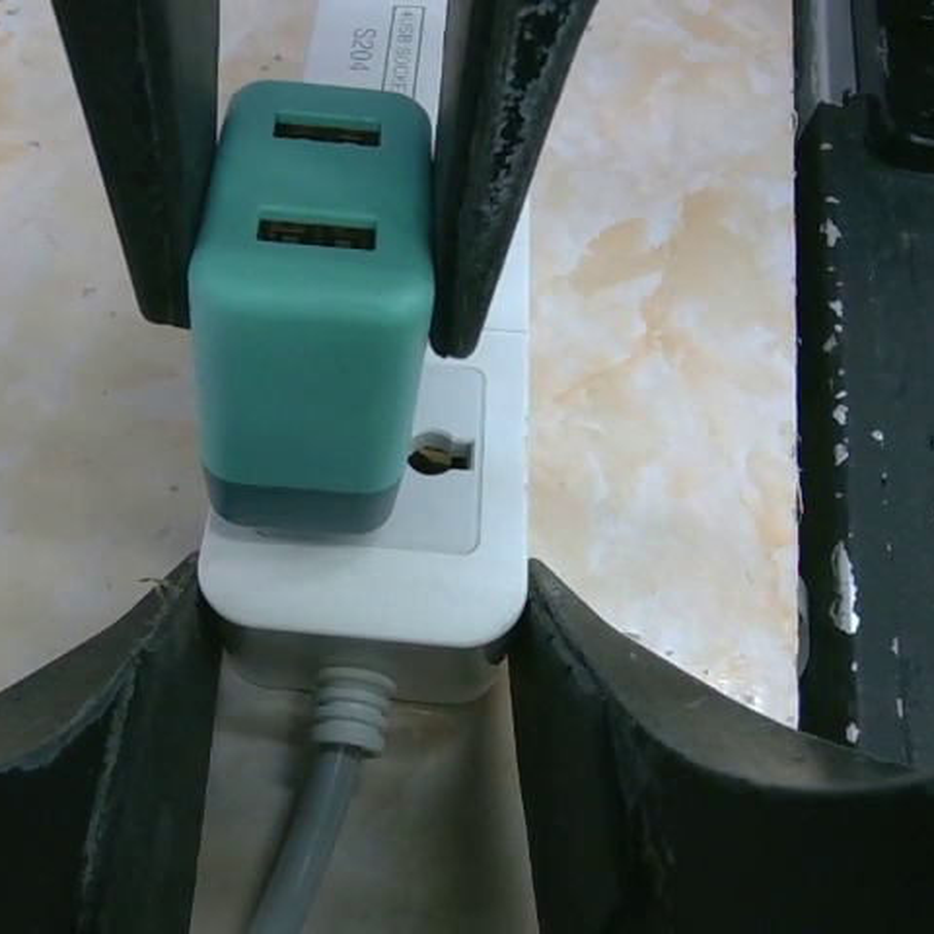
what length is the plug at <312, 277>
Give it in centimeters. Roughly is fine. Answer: 6 centimeters
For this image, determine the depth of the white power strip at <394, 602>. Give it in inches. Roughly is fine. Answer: 5 inches
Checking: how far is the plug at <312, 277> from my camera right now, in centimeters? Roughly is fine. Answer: 8 centimeters
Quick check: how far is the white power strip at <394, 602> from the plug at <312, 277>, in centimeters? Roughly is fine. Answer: 5 centimeters
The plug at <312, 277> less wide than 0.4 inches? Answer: nope
